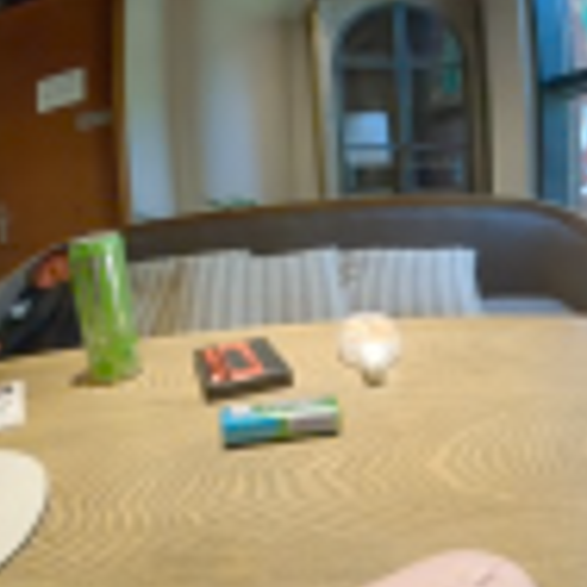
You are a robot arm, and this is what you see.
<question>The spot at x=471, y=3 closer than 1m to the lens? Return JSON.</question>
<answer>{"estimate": false}</answer>
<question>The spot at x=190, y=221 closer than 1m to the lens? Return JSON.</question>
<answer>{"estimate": false}</answer>
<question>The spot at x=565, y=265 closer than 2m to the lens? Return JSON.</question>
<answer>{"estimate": true}</answer>
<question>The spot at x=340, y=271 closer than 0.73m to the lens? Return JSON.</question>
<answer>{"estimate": false}</answer>
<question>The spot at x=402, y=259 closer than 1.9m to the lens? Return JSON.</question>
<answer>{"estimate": true}</answer>
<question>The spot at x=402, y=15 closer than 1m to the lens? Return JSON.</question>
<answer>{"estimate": false}</answer>
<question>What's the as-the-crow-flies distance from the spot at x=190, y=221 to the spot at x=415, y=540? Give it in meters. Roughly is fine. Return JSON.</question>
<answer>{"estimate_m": 1.6}</answer>
